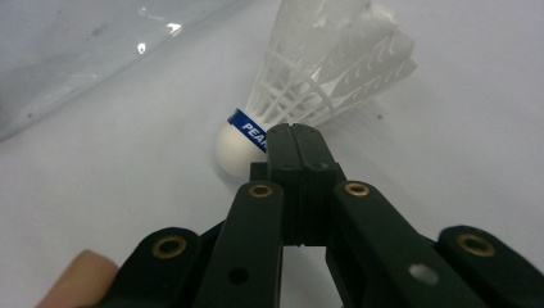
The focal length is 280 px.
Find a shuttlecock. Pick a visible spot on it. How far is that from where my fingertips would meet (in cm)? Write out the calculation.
Where the fingertips would meet: pixel (293, 175), depth ≈ 11.2 cm
Shuttlecock: pixel (339, 51), depth ≈ 10.7 cm
Ahead = object depth - fingertip depth = 10.7 - 11.2 = -0.5 cm
Right of the fingertips ≈ 1.7 cm
Down from the fingertips ≈ -4.8 cm
Distance = sqrt(ahead^2 + right^2 + down^2) = sqrt((-0.5)^2 + 1.7^2 + (-4.8)^2) = 5.1 cm
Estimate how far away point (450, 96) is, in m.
0.136
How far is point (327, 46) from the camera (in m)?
0.109
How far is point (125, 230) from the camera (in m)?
0.119
